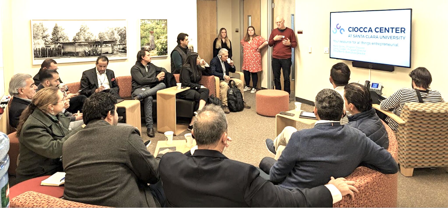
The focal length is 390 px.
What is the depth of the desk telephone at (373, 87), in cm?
605.9
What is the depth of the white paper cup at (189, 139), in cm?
371.1
